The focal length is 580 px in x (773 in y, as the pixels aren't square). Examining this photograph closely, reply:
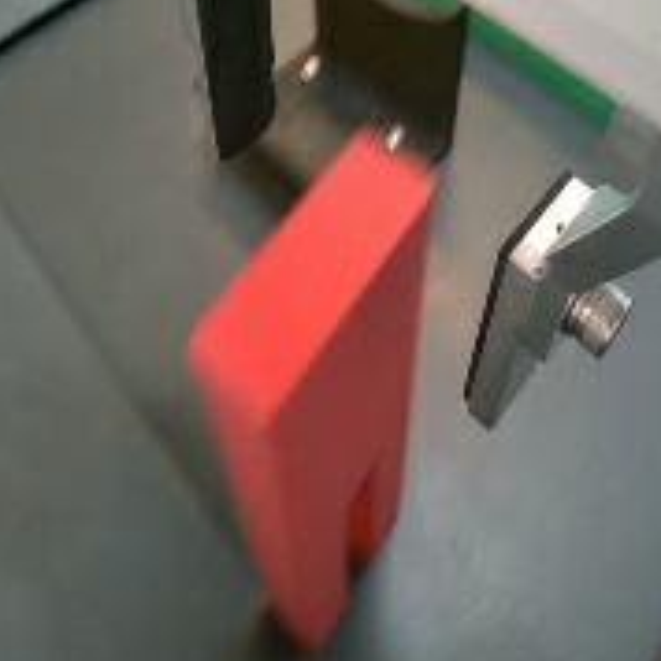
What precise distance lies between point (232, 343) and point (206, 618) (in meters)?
0.124

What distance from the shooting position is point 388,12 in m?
0.348

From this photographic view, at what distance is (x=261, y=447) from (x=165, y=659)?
103 mm

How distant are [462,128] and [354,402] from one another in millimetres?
262

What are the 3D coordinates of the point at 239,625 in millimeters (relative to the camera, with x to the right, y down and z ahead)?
(-35, 86, 220)

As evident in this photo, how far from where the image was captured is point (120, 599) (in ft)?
0.657

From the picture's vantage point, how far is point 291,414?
12.3cm

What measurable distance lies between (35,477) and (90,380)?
2.55 inches

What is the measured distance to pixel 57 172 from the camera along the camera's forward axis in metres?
0.375

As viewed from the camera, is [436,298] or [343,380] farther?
[436,298]

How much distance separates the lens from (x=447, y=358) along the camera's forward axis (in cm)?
29.9

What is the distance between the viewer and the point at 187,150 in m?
0.379

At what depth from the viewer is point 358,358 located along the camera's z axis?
142 mm

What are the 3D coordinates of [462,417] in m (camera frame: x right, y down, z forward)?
(0.065, 0.032, 0.284)

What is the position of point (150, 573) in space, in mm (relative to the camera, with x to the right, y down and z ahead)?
(-68, 69, 215)

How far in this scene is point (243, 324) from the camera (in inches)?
4.91

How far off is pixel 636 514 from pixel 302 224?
0.205 meters

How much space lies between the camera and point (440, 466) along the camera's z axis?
0.273 metres

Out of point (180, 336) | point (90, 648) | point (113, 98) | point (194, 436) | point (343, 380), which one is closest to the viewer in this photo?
point (343, 380)

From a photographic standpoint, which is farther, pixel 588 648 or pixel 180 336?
pixel 180 336

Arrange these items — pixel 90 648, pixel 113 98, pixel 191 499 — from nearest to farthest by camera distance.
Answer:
pixel 90 648
pixel 191 499
pixel 113 98

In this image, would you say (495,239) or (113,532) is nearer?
(113,532)

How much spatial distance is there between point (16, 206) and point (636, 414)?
36.8cm
